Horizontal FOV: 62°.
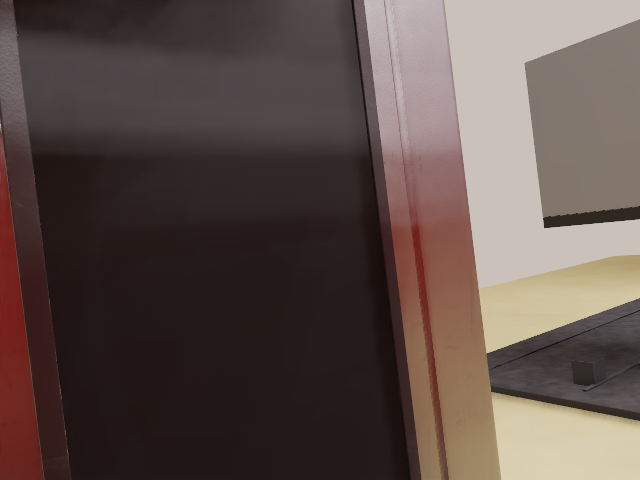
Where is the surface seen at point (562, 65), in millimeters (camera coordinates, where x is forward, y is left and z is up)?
(1340, -616, 443)

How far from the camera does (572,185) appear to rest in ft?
4.427

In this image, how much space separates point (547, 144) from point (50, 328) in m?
1.451

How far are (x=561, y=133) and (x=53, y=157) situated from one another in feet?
4.678

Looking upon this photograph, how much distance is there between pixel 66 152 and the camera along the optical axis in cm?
14.0

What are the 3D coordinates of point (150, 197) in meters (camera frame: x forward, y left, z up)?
(0.152, 0.049, 0.012)

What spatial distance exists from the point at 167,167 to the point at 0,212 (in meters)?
0.045

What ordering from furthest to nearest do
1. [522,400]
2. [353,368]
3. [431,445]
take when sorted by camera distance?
1. [522,400]
2. [431,445]
3. [353,368]

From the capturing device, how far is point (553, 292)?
321.4 centimetres

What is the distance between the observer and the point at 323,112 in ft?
0.628

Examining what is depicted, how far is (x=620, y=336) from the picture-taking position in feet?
6.114

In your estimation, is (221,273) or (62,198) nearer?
(62,198)

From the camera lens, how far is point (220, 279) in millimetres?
163

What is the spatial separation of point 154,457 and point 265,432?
0.036 metres

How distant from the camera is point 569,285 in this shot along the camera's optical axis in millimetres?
3427

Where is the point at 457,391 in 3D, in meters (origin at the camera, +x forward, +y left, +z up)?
(0.223, -0.058, -0.064)

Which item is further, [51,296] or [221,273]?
[221,273]

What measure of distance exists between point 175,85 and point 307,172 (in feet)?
0.172

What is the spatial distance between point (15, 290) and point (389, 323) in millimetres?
127

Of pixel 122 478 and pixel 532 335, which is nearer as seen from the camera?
pixel 122 478

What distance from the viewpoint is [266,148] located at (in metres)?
0.176

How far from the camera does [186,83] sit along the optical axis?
0.529 feet

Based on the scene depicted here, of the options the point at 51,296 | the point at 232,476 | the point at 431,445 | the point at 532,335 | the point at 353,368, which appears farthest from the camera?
the point at 532,335
